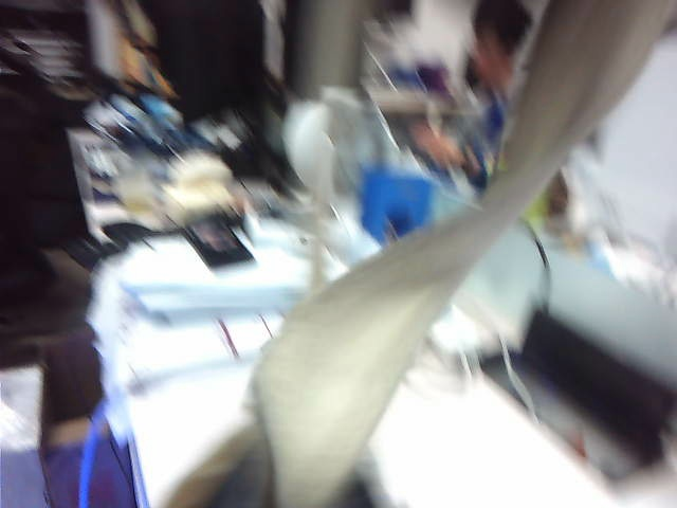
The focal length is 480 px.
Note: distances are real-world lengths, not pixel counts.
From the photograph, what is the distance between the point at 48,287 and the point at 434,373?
1306mm

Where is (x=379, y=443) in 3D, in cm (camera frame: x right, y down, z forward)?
(4.0, 22.2, 55.9)

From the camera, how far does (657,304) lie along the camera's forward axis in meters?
0.609

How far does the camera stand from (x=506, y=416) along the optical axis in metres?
0.622

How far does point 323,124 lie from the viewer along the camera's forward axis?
0.977m

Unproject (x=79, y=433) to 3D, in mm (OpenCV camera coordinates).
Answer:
(-561, 383, 1023)

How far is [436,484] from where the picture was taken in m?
0.513

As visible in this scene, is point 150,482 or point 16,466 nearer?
point 150,482

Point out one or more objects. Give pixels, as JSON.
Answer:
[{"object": "bag strap", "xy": [423, 275]}]

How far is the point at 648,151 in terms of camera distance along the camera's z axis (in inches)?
31.82

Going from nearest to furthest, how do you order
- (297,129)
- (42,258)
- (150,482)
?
(150,482)
(297,129)
(42,258)

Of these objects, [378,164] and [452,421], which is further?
[378,164]

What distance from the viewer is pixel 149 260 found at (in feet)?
2.479

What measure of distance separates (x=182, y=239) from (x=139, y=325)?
7.84 inches

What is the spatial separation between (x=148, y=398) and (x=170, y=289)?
0.164m

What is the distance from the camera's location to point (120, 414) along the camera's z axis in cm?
57.3

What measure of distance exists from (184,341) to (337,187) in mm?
489

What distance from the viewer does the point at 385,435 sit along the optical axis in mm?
572
